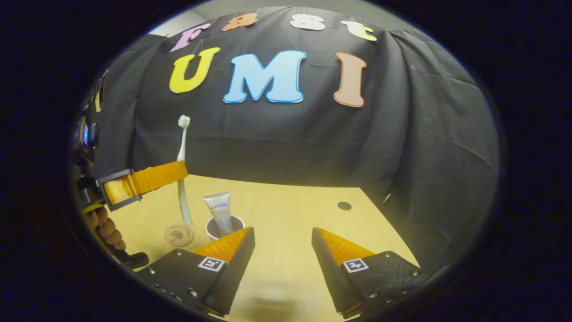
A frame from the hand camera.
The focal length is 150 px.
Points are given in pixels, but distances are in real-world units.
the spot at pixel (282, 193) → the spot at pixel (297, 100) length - 44.9 centimeters
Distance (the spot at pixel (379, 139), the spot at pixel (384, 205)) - 44.5 centimeters
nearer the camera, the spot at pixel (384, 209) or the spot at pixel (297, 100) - The spot at pixel (297, 100)
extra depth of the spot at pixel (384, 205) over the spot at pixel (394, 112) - 14.5 centimeters
